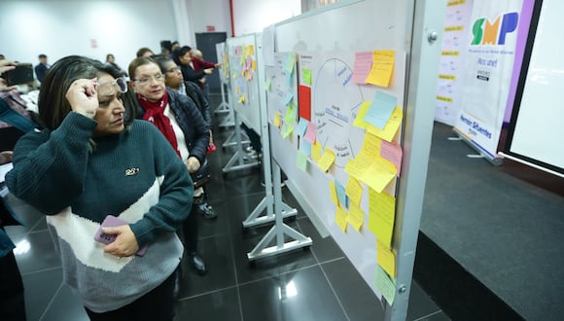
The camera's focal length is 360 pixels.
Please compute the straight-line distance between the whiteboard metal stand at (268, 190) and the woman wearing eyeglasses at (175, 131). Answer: 3.0 ft.
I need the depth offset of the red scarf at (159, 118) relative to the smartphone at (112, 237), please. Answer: 2.6 ft.
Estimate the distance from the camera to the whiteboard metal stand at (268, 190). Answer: 9.0 ft.
